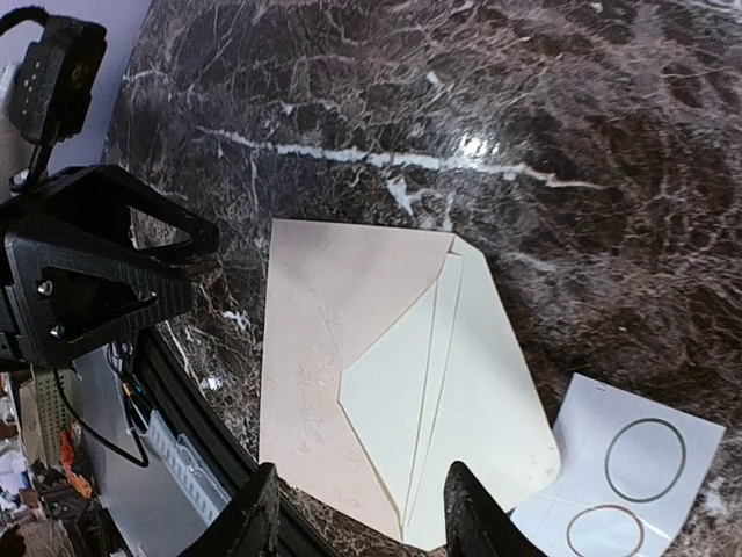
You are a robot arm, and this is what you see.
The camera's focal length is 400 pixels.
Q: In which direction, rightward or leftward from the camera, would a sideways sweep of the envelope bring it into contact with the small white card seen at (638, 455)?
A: rightward
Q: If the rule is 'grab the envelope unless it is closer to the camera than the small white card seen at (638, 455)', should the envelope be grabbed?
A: yes
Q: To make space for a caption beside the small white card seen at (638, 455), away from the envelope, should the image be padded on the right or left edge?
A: right
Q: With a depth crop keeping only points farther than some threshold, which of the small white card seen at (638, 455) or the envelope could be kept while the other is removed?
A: the envelope
